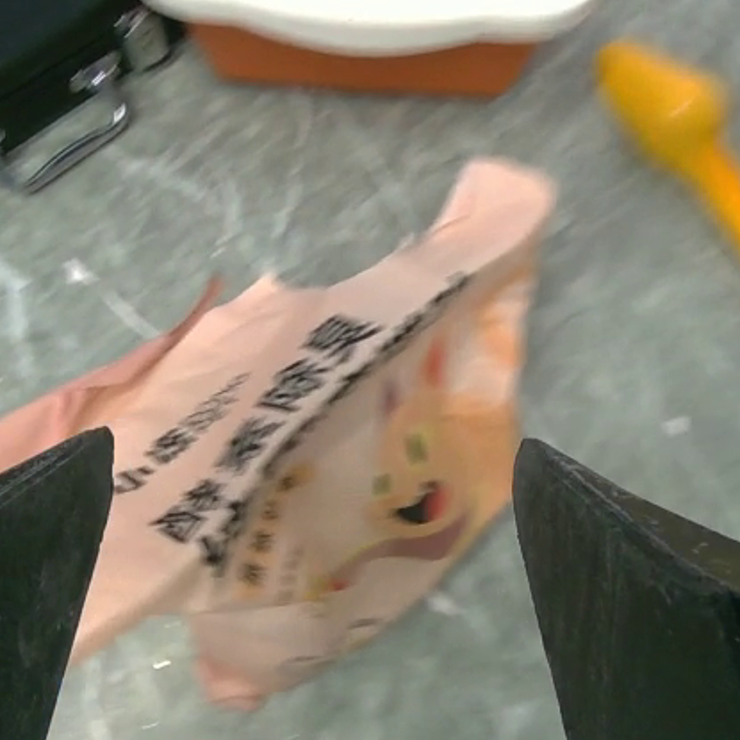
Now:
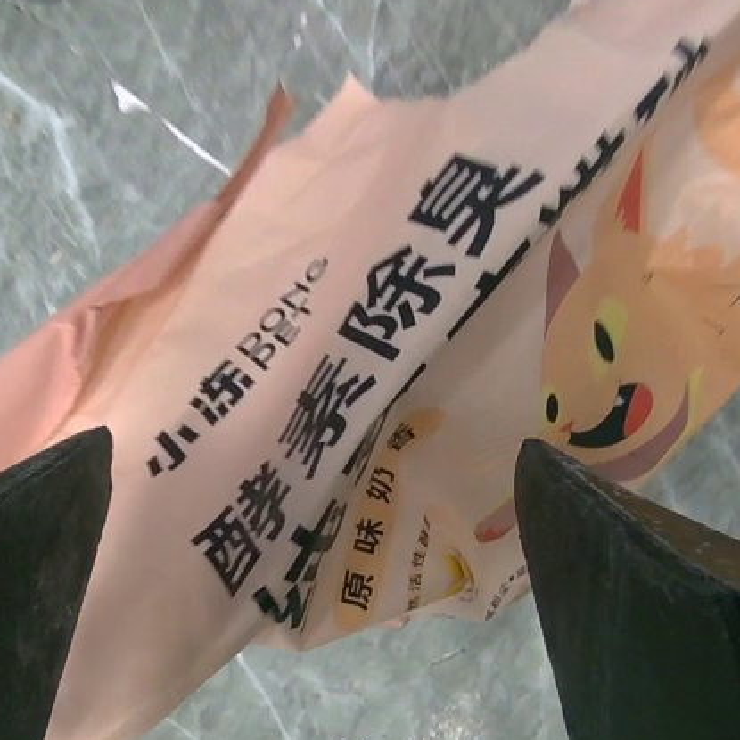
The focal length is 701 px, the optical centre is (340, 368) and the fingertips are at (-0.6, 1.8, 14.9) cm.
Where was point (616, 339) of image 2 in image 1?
[425, 450]
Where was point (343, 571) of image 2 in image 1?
[245, 559]
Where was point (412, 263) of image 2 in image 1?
[306, 367]
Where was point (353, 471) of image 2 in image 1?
[263, 483]
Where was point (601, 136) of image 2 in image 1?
[415, 311]
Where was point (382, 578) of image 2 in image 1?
[271, 570]
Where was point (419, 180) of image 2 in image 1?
[311, 328]
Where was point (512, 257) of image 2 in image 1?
[363, 368]
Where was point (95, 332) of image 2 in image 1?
[79, 405]
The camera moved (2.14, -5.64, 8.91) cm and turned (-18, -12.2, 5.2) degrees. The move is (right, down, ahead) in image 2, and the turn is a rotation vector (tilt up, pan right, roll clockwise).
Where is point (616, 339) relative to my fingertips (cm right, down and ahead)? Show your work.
Match in image 1: (425, 450)
Lens distortion: small
With the camera's turn undone = (425, 450) rotated by (18, 12.2, -5.2) degrees = (584, 210)
Disparity in y = 210 - 339 = -129 px
Pixels from centre = 210 - 368 = -158 px
Depth = (focal length · move down - pixels from centre · move ahead) / disparity = (701 · (-5.64) - (-158) · 8.91) / (-129) = (-3953.64 - (-1407.78)) / (-129) = -2545.86 / (-129) = 19.7 cm
Right of the camera = (x - centre x) · depth / focal length = (616 - 340) · 19.7 / 701 = 7.8 cm
Down from the camera = (y - centre y) · depth / focal length = (339 - 368) · 19.7 / 701 = -0.8 cm
From the fingertips = (right, down, depth) - fingertips = (7.8, -0.8, 19.7) - (-0.6, 1.8, 14.9) = (8.4, -2.6, 4.8) cm
Between the fingers? no
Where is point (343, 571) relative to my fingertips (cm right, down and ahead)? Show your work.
Match in image 1: (245, 559)
Lens distortion: small
With the camera's turn undone = (245, 559) rotated by (18, 12.2, -5.2) degrees = (404, 334)
Disparity in y = 334 - 571 = -237 px
Pixels from centre = 334 - 368 = -34 px
Depth = (focal length · move down - pixels from centre · move ahead) / disparity = (701 · (-5.64) - (-34) · 8.91) / (-237) = (-3953.64 - (-302.94)) / (-237) = -3650.7 / (-237) = 15.4 cm
Right of the camera = (x - centre x) · depth / focal length = (343 - 340) · 15.4 / 701 = 0.1 cm
Down from the camera = (y - centre y) · depth / focal length = (571 - 368) · 15.4 / 701 = 4.5 cm
From the fingertips = (right, down, depth) - fingertips = (0.1, 4.5, 15.4) - (-0.6, 1.8, 14.9) = (0.7, 2.7, 0.5) cm
Between the fingers? no
